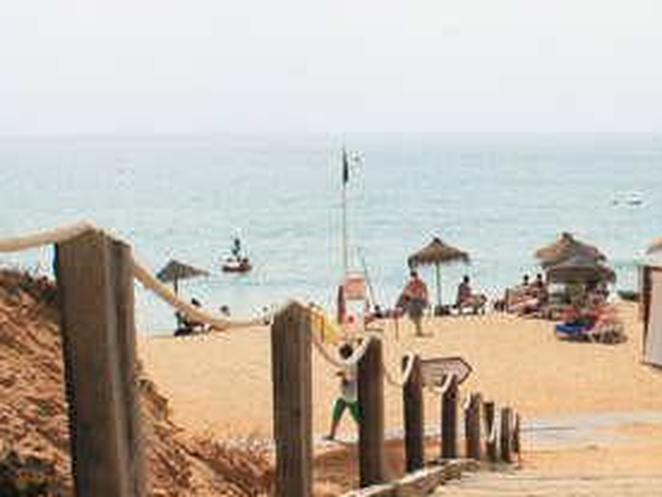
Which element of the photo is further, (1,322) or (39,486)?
(1,322)

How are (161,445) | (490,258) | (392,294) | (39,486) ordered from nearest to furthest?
(39,486), (161,445), (392,294), (490,258)

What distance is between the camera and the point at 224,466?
10.0 meters

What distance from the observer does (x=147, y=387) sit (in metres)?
10.1

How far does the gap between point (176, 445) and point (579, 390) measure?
1246 centimetres

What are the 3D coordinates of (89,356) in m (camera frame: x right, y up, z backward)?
(-0.62, -0.29, -3.27)

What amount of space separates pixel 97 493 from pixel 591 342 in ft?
77.3

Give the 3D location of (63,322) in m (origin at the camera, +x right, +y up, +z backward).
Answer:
(-0.68, -0.20, -3.28)

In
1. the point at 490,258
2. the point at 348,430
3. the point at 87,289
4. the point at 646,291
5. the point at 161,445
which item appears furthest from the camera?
the point at 490,258

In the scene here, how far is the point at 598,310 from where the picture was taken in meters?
28.6

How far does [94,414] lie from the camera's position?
10.7 ft

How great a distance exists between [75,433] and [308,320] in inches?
65.0

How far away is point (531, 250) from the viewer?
68.5 m

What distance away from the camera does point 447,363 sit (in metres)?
19.7

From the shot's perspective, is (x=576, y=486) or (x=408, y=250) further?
(x=408, y=250)

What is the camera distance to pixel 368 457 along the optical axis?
5.82 meters

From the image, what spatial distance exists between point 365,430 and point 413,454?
1.43 metres

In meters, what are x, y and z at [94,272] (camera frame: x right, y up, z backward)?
(-0.61, -0.06, -3.28)

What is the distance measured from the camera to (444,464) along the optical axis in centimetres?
804

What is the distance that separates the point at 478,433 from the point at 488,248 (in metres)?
61.3

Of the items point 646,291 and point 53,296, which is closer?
point 53,296

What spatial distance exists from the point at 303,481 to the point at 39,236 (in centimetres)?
198

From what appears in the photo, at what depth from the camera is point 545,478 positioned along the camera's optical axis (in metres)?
8.21
